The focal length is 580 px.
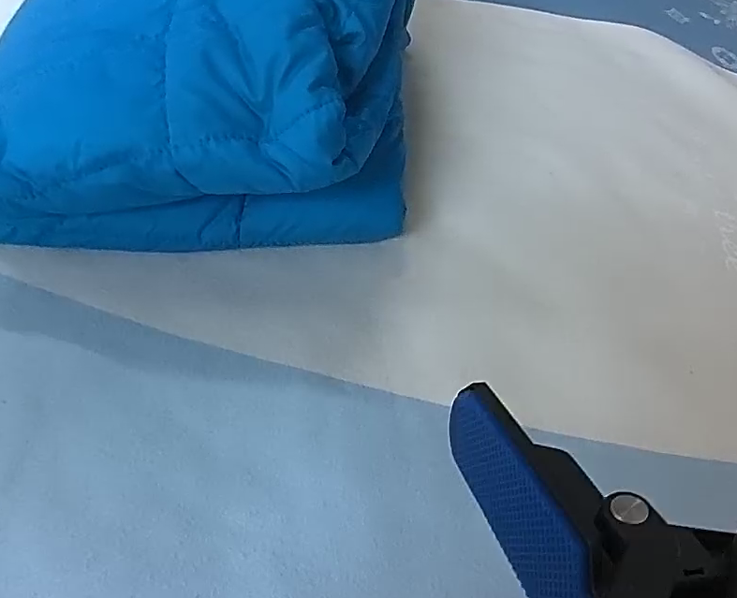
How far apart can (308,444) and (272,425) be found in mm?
16

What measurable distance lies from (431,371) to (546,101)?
0.690 feet

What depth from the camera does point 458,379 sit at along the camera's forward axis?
236mm

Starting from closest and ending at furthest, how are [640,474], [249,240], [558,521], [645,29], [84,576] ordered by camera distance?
[558,521], [84,576], [640,474], [249,240], [645,29]

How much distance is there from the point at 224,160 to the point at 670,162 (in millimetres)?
275

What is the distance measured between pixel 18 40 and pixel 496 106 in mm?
287

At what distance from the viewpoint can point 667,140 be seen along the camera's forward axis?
1.106 feet

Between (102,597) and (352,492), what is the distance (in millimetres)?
99

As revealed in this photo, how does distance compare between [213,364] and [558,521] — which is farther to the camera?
[213,364]

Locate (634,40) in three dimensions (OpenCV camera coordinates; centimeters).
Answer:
(23.5, -19.8, 41.0)

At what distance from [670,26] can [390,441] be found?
1.499ft

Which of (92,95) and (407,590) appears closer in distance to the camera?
(407,590)

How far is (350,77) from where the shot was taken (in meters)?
0.252

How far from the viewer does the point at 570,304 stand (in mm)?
260

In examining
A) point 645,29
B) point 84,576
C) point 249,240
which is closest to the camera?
point 84,576

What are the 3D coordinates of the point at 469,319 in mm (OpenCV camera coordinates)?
(45, 10, 252)

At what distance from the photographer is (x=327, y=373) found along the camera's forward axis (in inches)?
9.18

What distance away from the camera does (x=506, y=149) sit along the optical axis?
31.8 centimetres

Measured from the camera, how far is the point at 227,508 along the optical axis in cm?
19.9

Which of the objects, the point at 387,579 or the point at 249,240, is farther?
the point at 249,240

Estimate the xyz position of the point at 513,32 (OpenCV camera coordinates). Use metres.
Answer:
(0.121, -0.195, 0.399)

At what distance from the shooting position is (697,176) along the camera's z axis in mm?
320

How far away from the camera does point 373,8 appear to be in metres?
0.260
